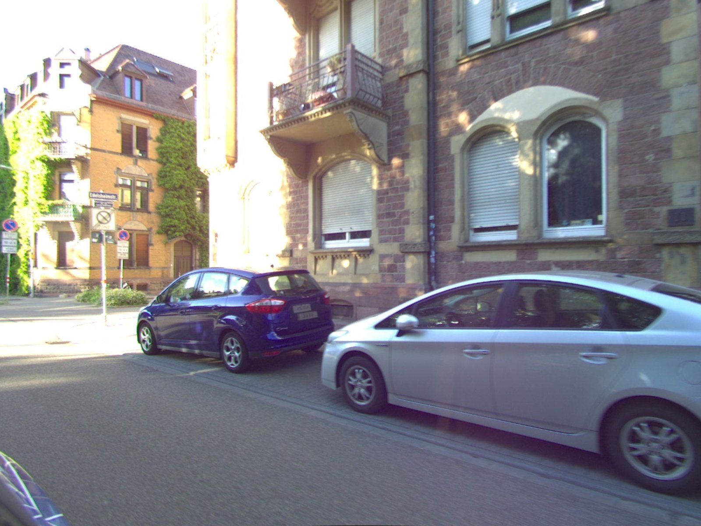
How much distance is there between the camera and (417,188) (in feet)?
27.7

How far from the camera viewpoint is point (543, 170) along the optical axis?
7.24 meters

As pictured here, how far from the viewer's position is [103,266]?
2659 centimetres

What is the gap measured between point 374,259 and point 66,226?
2404 cm

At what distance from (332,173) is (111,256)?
857 inches

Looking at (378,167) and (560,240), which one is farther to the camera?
(378,167)

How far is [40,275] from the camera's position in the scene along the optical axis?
85.8 feet

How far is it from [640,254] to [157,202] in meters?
28.5

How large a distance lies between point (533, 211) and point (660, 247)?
1.88m

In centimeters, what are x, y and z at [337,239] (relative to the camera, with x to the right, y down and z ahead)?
(-36, -63, 1222)

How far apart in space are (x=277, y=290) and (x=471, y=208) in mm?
3957

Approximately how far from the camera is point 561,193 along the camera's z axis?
731 centimetres

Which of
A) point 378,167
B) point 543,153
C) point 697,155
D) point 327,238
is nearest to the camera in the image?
point 697,155

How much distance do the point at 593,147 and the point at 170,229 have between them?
2707 cm

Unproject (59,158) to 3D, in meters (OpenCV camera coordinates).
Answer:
(-17.04, -5.98, 26.23)

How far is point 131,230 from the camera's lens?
27764 mm

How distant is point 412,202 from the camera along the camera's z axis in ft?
28.0

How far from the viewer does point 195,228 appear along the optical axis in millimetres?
30325

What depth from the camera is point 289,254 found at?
10.9 meters

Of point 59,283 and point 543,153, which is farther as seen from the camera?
point 59,283

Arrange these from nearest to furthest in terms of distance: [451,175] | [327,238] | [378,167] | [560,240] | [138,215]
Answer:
[560,240] → [451,175] → [378,167] → [327,238] → [138,215]

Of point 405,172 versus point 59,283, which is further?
point 59,283

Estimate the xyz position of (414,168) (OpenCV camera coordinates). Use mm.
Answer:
(1256, -1797, 8470)
